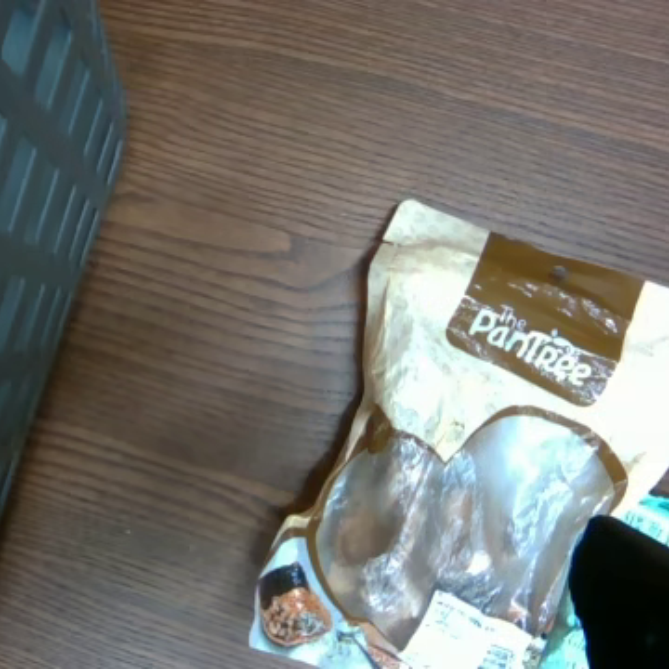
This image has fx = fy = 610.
Can you tell how far the label @ [543, 313] is from the camera?
A. 77.3 cm
B. 45.0 cm
C. 132.9 cm
D. 26.2 cm
Answer:
D. 26.2 cm
The label @ [543, 313] less wide than 20 cm?
A. No
B. Yes
Answer:
B. Yes
